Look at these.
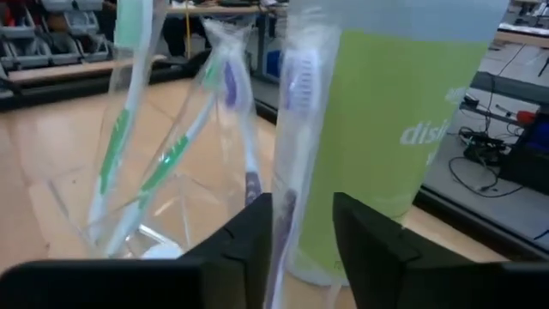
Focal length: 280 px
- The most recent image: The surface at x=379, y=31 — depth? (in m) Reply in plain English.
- It's about 0.114m away.
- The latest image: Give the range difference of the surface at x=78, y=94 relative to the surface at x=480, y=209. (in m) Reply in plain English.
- About -1.141m.
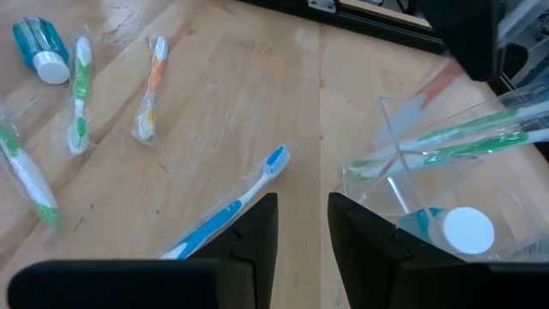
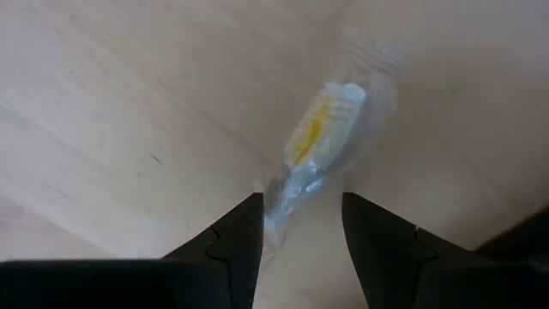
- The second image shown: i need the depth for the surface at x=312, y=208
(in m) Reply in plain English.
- About 0.223m.
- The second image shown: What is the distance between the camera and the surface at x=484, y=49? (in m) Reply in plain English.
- Estimated at 0.154m.
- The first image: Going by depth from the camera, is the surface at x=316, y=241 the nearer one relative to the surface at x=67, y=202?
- Yes
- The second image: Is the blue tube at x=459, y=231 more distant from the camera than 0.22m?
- No
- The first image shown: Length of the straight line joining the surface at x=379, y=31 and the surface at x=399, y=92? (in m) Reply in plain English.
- Just about 0.028m.
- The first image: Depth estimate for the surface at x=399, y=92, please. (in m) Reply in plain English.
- Approximately 0.125m.
